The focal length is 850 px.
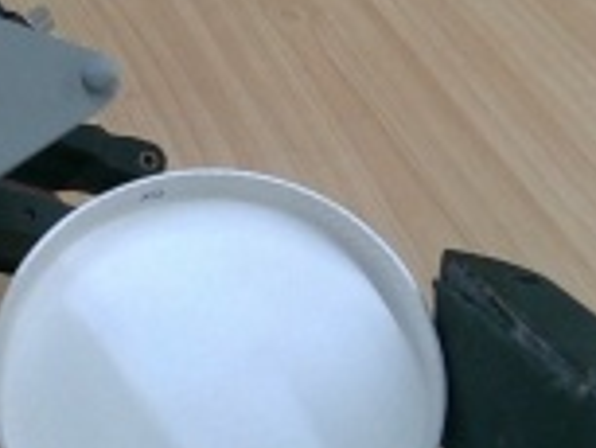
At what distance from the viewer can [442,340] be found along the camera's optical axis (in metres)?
0.100

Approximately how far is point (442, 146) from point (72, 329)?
0.991ft

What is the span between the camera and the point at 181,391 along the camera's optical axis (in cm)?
8.9

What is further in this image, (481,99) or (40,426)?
(481,99)

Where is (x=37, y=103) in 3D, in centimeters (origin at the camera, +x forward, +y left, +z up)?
(13.4, 4.2, 2.0)

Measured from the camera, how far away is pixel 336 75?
1.303 ft

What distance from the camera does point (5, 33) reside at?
132 mm

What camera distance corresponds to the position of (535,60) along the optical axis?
0.410 metres

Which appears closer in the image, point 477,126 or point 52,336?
point 52,336

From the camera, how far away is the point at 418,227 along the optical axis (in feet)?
1.157

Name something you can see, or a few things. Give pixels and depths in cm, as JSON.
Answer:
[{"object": "top cup", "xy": [212, 399], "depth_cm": 8.9}]

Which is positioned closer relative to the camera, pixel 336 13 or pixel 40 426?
pixel 40 426

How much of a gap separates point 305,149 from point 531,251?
0.323ft

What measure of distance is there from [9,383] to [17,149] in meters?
0.058

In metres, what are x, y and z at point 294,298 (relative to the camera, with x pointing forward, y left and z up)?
(0.098, 0.001, -0.008)

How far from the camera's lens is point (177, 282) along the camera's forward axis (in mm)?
96

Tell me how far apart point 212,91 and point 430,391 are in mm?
309

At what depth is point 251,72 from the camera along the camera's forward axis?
395mm
